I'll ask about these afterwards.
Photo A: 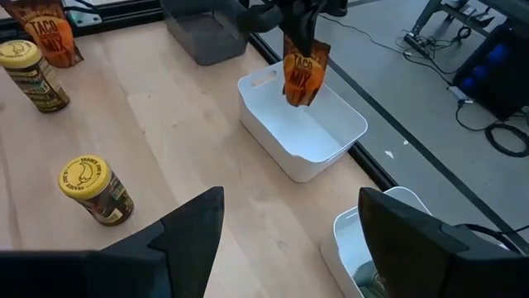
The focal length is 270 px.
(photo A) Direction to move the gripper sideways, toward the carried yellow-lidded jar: left.
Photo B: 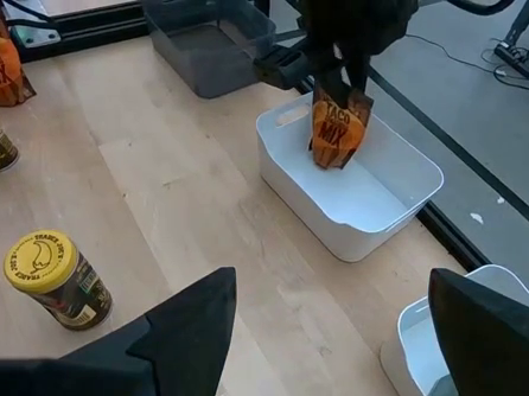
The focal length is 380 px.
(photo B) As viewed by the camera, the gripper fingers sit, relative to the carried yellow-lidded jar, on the right.
